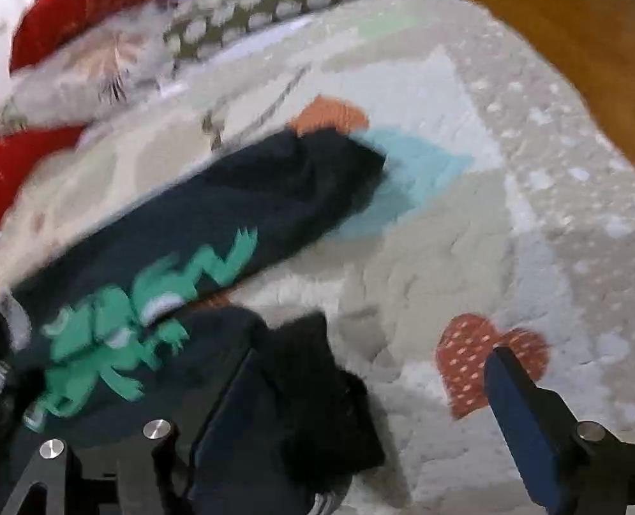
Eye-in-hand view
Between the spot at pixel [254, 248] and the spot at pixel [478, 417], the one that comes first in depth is the spot at pixel [478, 417].
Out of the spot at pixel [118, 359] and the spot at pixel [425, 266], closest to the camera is the spot at pixel [425, 266].
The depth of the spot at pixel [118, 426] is 0.183 metres.
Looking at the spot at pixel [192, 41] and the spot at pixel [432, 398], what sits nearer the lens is the spot at pixel [432, 398].
